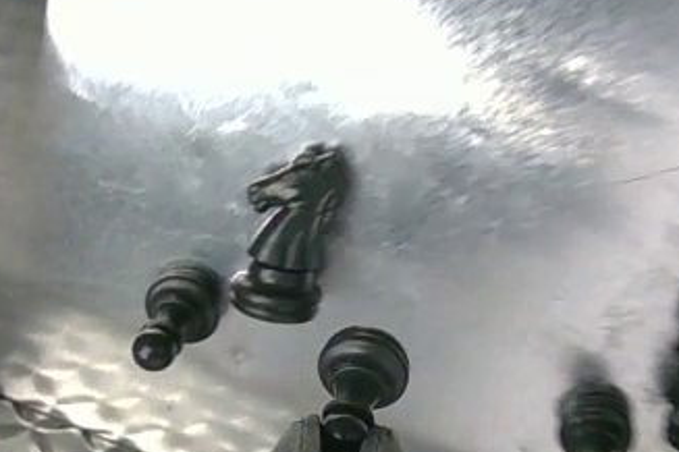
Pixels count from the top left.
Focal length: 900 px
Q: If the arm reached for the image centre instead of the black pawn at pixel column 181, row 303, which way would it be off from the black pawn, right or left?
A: right
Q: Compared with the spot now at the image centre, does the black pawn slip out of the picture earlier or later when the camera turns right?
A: earlier
